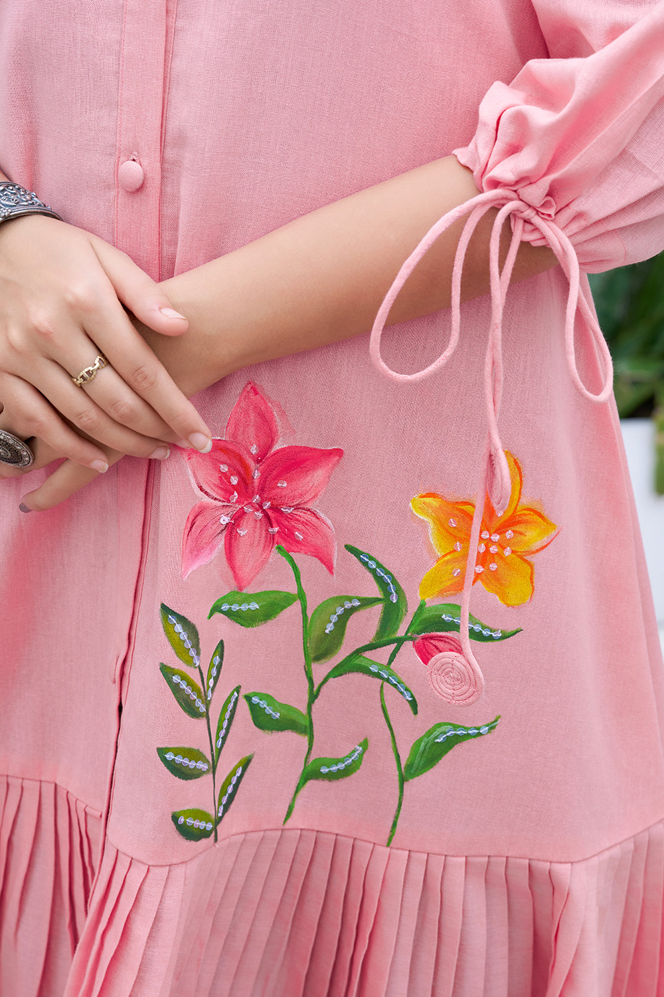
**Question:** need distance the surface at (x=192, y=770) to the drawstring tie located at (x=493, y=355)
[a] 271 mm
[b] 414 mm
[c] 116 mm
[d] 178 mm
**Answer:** [a] 271 mm

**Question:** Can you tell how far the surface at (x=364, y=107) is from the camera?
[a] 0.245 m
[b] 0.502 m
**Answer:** [b] 0.502 m

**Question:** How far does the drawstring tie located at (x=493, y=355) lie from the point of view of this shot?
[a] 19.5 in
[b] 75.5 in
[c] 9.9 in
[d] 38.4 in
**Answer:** [a] 19.5 in

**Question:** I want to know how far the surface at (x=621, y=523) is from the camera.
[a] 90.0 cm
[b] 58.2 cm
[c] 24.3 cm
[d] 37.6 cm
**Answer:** [b] 58.2 cm

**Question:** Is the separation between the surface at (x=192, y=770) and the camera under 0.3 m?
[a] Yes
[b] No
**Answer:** [b] No

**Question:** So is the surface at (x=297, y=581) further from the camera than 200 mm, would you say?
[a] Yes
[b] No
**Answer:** [a] Yes

